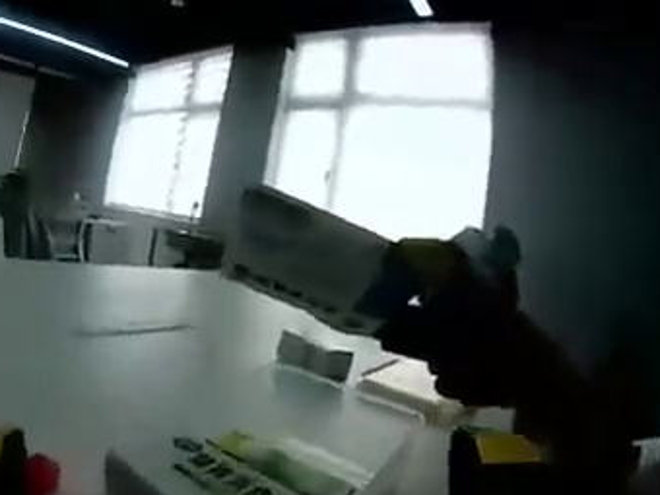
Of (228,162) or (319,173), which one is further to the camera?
(228,162)

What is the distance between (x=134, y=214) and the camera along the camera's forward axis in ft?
13.354

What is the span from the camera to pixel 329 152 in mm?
3014

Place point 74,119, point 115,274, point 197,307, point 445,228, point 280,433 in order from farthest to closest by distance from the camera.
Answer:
1. point 74,119
2. point 445,228
3. point 115,274
4. point 197,307
5. point 280,433

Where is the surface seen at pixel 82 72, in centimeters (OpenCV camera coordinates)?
(-325.0, -242.7, 446.9)

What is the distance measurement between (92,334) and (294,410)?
1.078 ft

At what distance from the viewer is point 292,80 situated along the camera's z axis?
10.606ft

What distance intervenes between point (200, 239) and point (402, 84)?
6.580 feet

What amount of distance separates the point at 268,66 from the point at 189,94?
1.061 meters

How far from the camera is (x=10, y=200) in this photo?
1.247m

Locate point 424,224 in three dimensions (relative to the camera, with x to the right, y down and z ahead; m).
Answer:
(0.609, -0.146, 2.594)

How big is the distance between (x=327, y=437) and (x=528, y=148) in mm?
2335

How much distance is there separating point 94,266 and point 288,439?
0.967 m

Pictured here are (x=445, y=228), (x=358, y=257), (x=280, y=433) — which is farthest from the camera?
(x=445, y=228)

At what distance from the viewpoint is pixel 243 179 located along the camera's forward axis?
3343 mm

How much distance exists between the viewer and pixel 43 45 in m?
3.764

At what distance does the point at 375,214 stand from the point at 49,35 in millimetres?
3671

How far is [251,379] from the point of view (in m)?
0.538

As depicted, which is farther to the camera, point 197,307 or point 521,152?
point 521,152

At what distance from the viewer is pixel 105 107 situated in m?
4.521

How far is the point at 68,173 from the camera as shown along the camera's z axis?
15.252 ft

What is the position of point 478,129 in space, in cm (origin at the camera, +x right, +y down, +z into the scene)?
(97.8, -73.9, 244.5)

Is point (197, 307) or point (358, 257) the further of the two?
point (197, 307)
